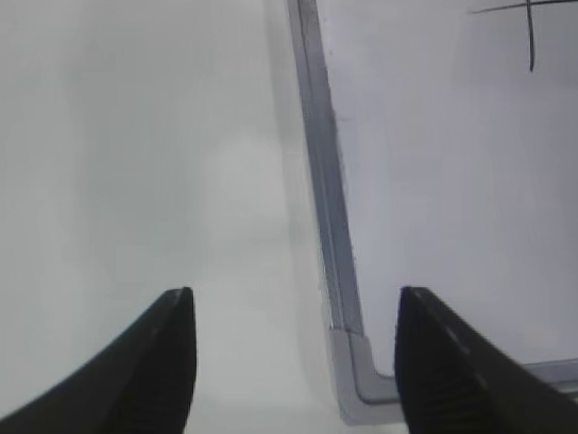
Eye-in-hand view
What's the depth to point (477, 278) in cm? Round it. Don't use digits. twenty-eight centimetres
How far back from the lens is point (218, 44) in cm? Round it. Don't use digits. thirty-two centimetres
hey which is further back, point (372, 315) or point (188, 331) point (372, 315)
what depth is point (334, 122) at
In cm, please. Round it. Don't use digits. thirty centimetres
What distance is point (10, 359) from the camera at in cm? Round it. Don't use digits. thirty centimetres
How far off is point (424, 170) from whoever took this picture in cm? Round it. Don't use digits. twenty-nine centimetres
